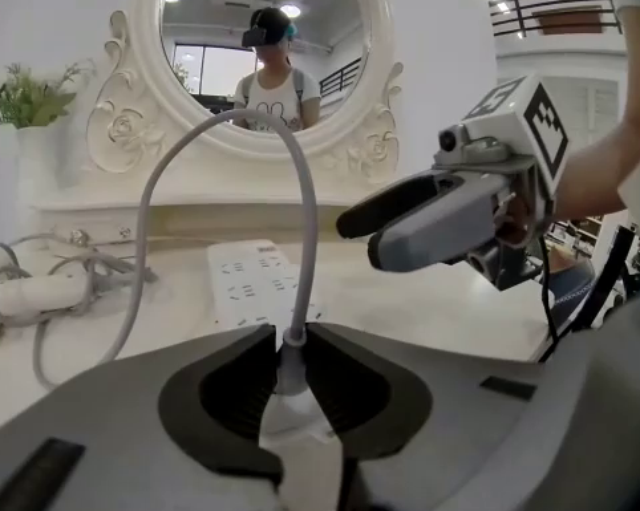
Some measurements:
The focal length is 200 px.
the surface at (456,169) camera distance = 13.8 centimeters
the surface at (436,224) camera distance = 9.0 centimeters
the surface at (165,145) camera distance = 24.5 centimeters
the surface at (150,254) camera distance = 22.9 centimeters
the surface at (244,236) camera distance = 33.5 centimeters
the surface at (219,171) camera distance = 30.4 centimeters
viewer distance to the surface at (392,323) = 21.1 centimeters
